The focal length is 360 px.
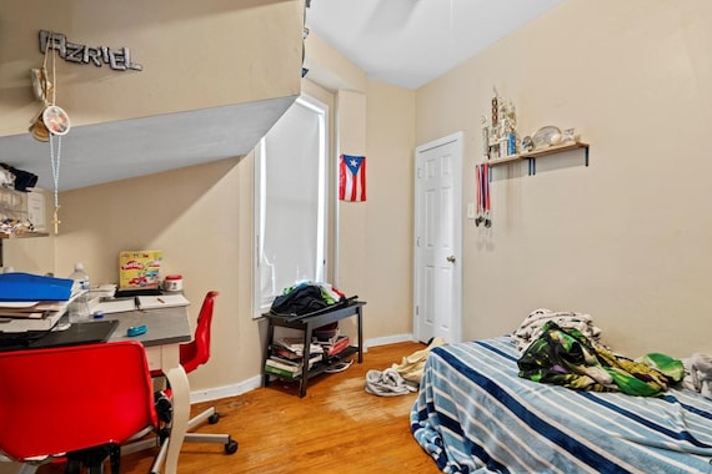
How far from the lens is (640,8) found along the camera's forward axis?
2.07 meters

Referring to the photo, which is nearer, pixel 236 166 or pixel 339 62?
pixel 236 166

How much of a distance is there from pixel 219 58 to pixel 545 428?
206cm

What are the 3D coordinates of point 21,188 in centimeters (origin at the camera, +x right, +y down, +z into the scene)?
(-141, -20, 159)

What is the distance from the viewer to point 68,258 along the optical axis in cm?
221

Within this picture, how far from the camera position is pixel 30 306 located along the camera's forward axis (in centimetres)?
131

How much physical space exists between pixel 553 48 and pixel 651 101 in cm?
84

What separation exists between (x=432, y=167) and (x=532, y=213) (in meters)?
1.32

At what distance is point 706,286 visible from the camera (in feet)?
5.86

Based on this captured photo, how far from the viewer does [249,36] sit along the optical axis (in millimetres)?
1542

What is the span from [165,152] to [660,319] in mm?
2898

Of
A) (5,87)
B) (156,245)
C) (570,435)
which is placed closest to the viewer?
(5,87)

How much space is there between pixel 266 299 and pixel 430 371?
1.46 meters

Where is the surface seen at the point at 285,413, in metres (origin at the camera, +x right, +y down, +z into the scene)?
(-0.47, 1.18, 2.41)

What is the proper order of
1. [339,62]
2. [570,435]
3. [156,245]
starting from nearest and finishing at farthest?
[570,435], [156,245], [339,62]

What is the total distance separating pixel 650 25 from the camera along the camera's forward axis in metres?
2.02

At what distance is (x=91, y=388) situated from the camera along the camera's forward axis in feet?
3.72

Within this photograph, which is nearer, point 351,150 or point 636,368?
point 636,368

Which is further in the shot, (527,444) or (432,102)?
(432,102)

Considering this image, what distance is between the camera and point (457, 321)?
339cm

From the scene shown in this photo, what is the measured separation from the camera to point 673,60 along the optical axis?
1.92 meters

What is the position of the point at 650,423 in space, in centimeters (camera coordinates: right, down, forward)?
(115, 73, 136)

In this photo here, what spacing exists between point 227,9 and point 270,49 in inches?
8.1
